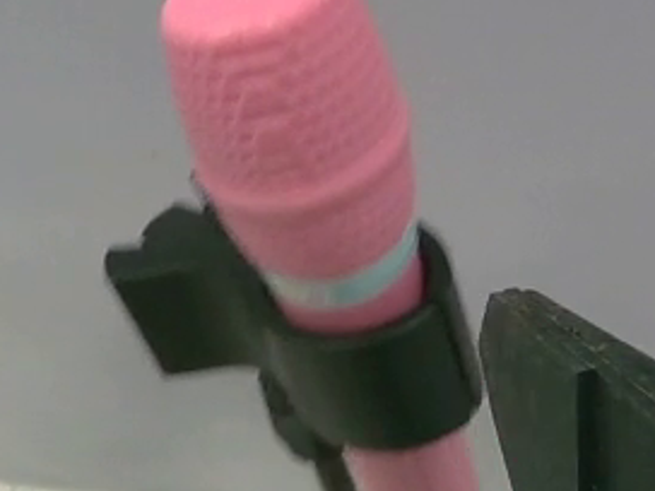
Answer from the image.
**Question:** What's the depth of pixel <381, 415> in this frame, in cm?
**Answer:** 22.0 centimetres

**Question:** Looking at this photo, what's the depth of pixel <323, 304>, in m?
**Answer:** 0.204 metres

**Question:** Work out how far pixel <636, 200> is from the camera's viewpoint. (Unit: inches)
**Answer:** 13.3 inches

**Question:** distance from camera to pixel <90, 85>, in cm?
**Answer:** 36.3 centimetres

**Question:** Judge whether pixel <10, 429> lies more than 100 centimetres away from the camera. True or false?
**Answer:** false

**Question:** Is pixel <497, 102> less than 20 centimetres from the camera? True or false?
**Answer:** false

